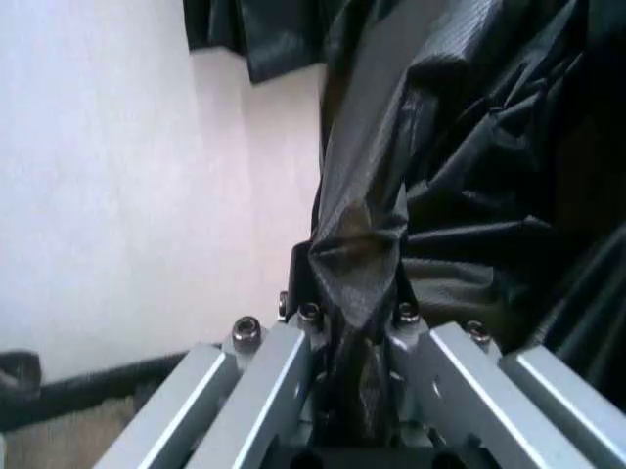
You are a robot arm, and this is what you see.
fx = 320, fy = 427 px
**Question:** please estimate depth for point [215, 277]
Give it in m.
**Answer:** 0.469 m.

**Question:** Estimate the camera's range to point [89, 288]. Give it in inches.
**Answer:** About 16.2 in.

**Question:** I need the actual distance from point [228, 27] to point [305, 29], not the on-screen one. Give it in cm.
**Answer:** About 7.6 cm.

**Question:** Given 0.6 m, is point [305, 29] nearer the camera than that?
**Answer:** yep

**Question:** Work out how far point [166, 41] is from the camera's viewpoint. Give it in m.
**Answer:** 0.321 m from the camera.

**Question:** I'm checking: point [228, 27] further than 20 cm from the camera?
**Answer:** yep

